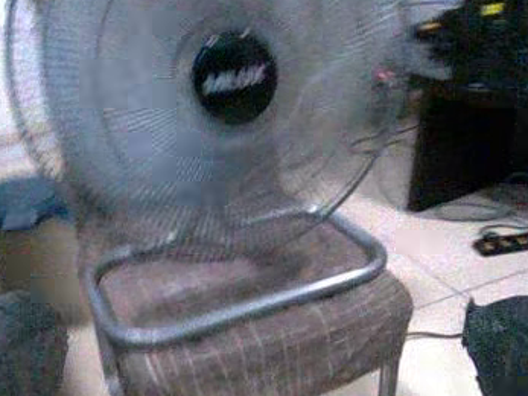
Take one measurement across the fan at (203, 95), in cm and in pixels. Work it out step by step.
Real size ≈ 43.2 cm
Edge pixels: (11, 95), (403, 95)
Size in pixels = 403 - 11 = 392 px
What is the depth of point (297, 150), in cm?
69.7
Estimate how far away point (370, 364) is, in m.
0.796
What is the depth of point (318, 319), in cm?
75.3
